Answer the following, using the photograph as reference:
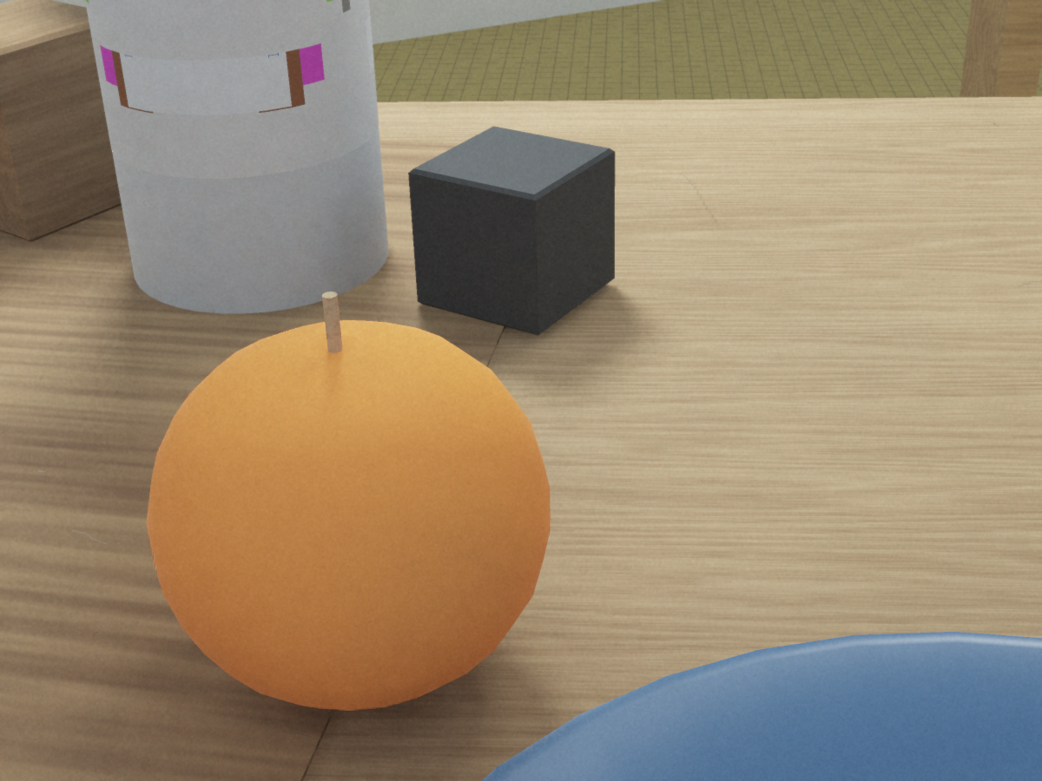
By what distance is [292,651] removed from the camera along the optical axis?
0.233m

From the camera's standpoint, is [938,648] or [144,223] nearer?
[938,648]

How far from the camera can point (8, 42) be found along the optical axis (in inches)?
17.06

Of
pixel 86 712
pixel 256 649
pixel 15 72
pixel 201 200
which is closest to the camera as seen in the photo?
pixel 256 649

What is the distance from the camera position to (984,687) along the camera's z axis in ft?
0.787

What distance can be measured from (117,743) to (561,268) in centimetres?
18.1

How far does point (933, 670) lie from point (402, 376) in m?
0.101

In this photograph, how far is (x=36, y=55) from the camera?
1.432 feet

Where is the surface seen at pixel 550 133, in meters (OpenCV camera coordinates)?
(0.011, -0.094, 0.531)

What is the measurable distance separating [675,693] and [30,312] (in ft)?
0.817

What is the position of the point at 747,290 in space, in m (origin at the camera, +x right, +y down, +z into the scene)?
(0.064, -0.028, 0.413)

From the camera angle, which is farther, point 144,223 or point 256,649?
point 144,223

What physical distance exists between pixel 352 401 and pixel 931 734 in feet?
0.353

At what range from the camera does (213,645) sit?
0.242m

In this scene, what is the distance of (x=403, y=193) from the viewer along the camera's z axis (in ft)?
1.578

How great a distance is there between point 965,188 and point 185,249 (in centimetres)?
24.8

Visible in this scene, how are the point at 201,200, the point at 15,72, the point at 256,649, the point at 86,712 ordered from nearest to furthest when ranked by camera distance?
the point at 256,649 → the point at 86,712 → the point at 201,200 → the point at 15,72

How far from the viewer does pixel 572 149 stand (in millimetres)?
397

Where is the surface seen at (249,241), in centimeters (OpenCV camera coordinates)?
(-7.4, -4.0, 39.6)

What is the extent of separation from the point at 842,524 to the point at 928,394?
6.3cm

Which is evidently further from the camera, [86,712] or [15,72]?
[15,72]

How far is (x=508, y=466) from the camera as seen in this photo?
242mm

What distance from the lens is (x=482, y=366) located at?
0.259 metres
